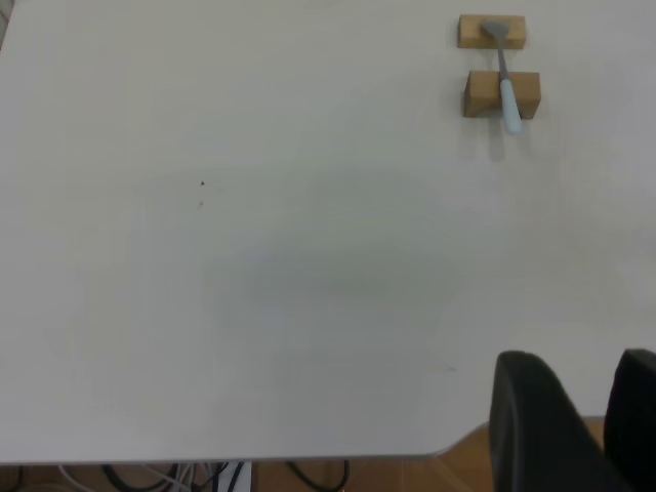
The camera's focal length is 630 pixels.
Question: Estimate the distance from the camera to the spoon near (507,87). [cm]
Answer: 54.5 centimeters

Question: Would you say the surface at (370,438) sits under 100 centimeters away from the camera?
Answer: yes

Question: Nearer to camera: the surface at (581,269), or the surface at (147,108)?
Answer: the surface at (581,269)

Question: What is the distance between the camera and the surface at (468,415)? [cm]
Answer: 46.2 centimeters

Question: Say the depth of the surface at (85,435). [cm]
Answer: 46.6 centimeters

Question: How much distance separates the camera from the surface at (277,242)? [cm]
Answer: 53.0 centimeters

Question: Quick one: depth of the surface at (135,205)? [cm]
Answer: 55.1 centimeters

